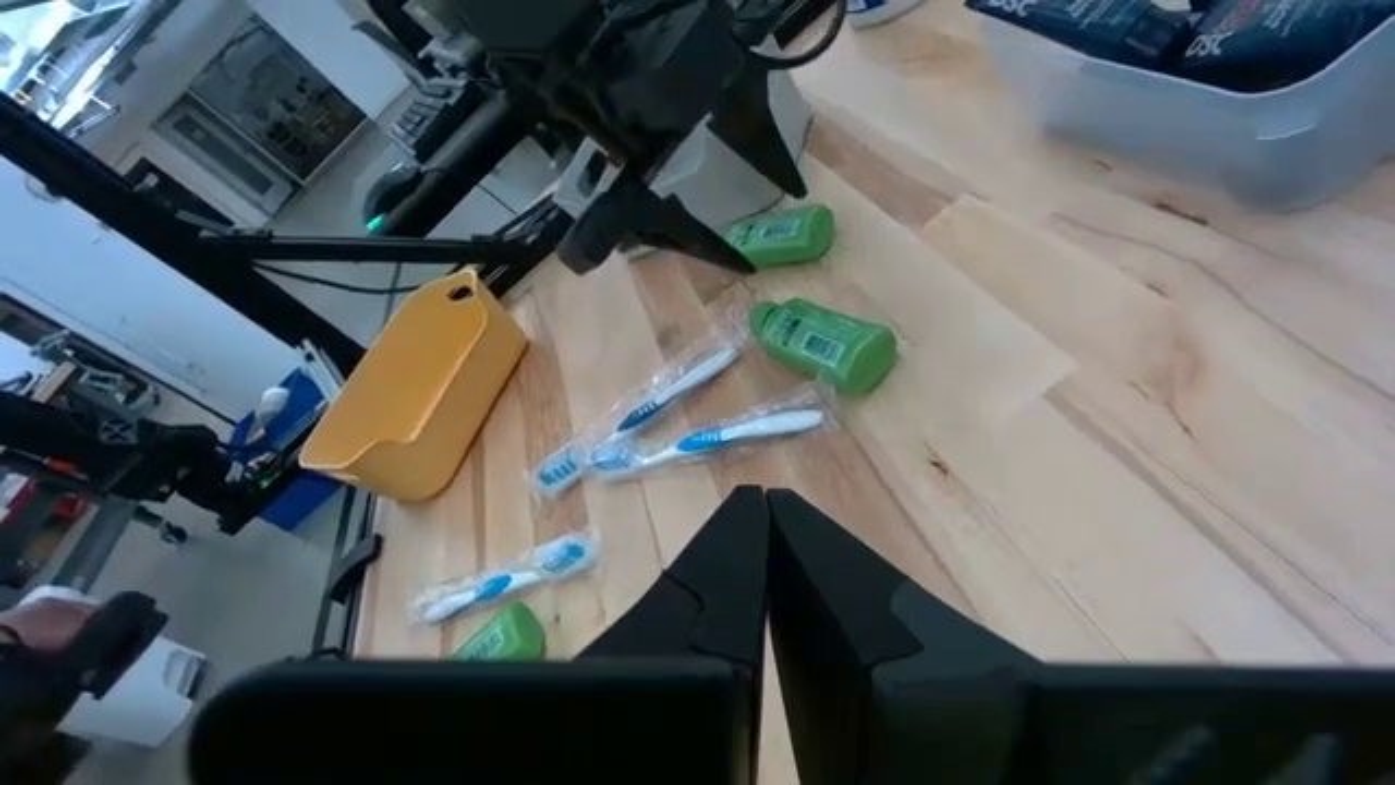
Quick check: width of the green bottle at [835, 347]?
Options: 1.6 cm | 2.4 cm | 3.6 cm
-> 3.6 cm
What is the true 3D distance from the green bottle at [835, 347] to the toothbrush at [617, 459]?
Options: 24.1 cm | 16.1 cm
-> 16.1 cm
